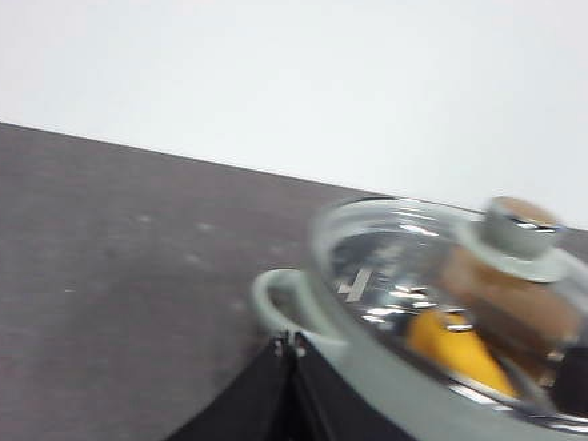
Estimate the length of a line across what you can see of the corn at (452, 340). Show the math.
Physical size ≈ 7.4 cm
Opposite edges: (415, 317), (503, 372)
Size in pixels = √((503 - 415)² + (372 - 317)²) = 104 px
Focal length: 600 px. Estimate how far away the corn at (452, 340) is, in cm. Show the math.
Distance = focal length × physical size / size in pixels = 600 × 7.4 / 104 = 42.7 cm
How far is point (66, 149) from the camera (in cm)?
72.9
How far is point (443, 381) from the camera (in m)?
0.289
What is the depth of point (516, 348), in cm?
42.5
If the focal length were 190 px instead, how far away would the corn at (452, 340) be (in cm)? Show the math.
Distance = focal length × physical size / size in pixels = 190 × 7.4 / 104 = 13.5 cm
